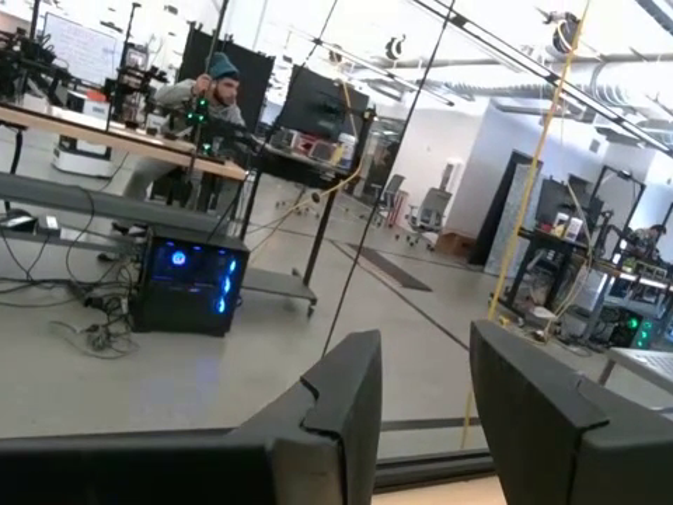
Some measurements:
Which of these two is further from the camera: the surface at (79, 330), the surface at (449, 197)?
surface at (449, 197)
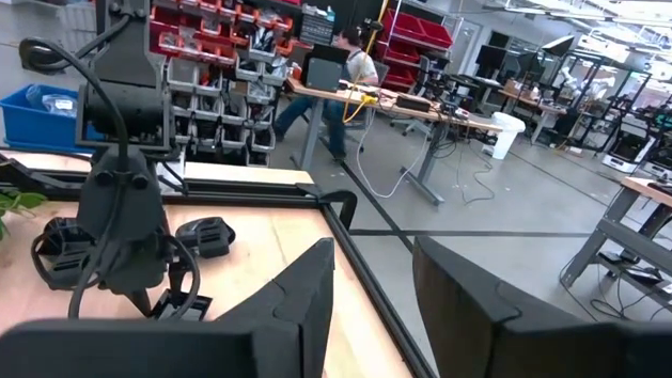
Which of these two is further from the camera: the surface at (116, 96), the surface at (112, 164)?
surface at (116, 96)
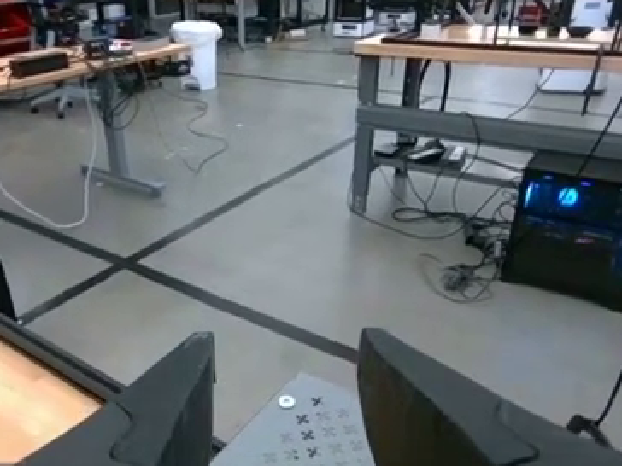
Which of these two is further from the camera: the surface at (477, 166), the surface at (65, 272)?
surface at (477, 166)
